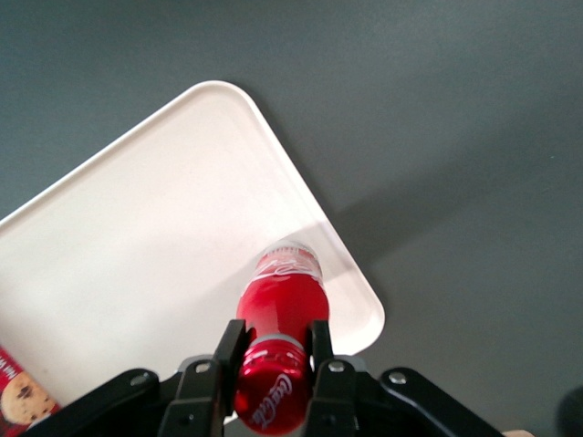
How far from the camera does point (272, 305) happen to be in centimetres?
15.4

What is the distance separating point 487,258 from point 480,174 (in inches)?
2.96

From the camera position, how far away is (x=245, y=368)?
0.389 ft

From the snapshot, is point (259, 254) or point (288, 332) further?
point (259, 254)

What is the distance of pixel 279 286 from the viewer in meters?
0.169

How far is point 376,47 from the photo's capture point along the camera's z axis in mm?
257

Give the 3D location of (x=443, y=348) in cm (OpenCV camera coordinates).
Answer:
(14.2, 12.2, 32.4)

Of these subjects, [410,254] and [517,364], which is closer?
[410,254]

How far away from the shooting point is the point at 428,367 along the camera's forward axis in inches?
12.90

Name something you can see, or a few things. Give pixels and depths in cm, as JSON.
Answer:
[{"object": "tray", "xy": [137, 245], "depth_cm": 29.0}, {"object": "red coke bottle", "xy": [278, 364], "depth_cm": 11.6}]

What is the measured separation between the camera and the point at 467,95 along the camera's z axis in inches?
10.55

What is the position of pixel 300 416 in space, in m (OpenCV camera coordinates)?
(0.003, 0.066, 0.116)

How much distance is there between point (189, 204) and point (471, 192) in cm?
23.1

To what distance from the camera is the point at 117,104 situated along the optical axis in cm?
26.3

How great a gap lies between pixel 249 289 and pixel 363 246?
0.473 ft

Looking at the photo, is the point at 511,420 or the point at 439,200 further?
the point at 511,420

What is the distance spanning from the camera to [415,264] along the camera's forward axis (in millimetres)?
302

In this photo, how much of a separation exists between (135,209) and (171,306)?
89 mm
